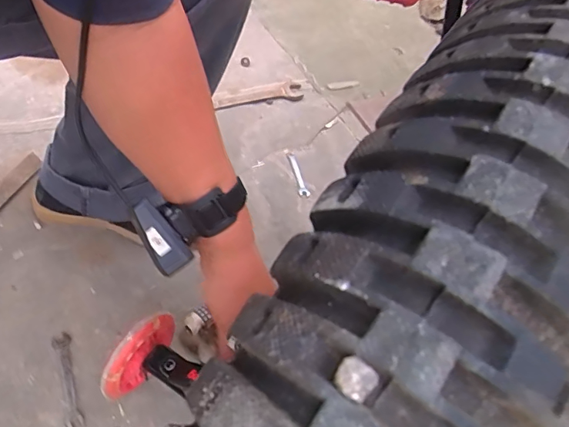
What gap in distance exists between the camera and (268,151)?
82.6cm

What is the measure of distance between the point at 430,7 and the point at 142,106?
110.9cm

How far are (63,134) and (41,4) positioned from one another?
280 millimetres

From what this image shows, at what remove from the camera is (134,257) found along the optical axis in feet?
2.097

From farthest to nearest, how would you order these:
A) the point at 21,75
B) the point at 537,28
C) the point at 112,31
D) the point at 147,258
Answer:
the point at 21,75, the point at 147,258, the point at 112,31, the point at 537,28

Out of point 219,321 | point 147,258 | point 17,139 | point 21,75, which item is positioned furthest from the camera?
point 21,75

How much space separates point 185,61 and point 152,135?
62 mm

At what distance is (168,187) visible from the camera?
0.376 m

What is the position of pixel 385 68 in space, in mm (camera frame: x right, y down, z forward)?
(219, -326, 1063)

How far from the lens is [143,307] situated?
59.1cm

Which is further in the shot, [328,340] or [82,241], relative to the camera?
[82,241]

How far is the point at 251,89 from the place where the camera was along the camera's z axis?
93.4cm

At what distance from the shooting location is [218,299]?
419mm

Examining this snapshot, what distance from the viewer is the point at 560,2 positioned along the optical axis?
0.381 ft

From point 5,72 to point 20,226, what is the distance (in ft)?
1.360

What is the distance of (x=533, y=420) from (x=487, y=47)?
7.6 centimetres

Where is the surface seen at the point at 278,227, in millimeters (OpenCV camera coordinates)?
(-13, 23, 720)

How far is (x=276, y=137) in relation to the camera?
85.3 cm

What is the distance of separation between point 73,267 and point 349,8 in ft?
3.219

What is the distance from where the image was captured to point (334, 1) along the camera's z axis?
4.126 feet

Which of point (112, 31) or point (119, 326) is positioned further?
point (119, 326)

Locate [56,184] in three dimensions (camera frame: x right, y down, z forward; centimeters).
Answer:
(-30.5, -3.9, 56.7)
